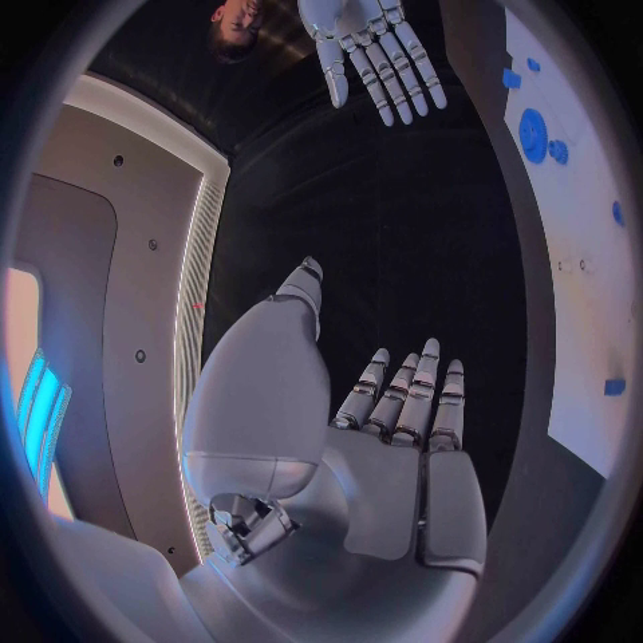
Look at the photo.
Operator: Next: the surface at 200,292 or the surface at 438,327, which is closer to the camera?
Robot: surface at 438,327
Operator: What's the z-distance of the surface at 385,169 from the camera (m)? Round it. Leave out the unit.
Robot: 0.51
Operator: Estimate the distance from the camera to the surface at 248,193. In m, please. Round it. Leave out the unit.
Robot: 0.94
